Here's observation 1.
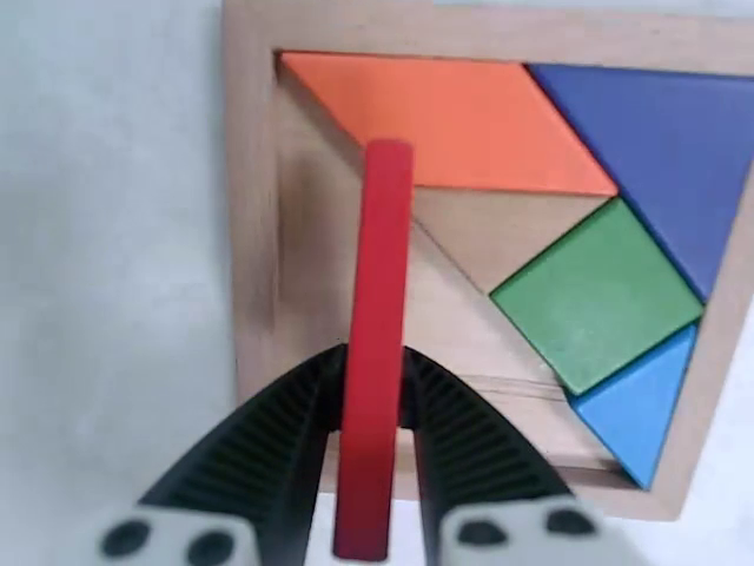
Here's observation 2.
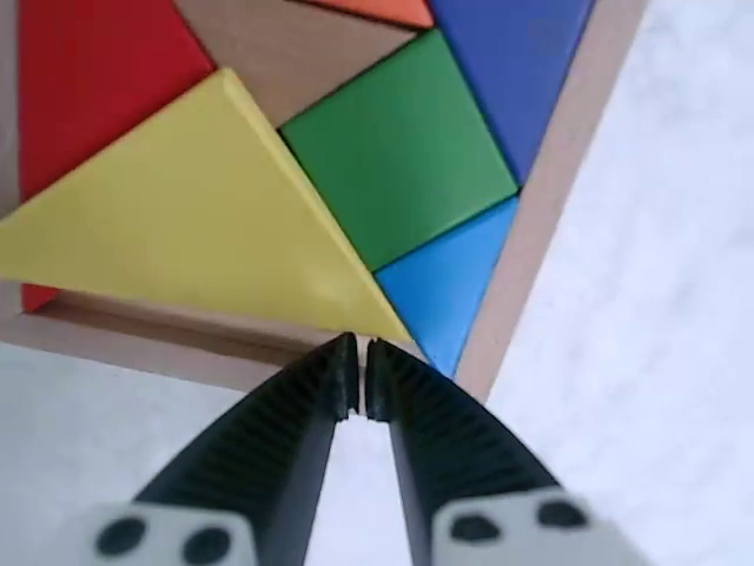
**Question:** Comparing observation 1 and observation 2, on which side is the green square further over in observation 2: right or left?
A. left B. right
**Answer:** A. left

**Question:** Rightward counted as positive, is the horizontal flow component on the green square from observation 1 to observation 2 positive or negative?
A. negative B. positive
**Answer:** A. negative

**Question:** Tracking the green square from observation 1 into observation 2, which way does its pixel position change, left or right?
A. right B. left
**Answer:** B. left

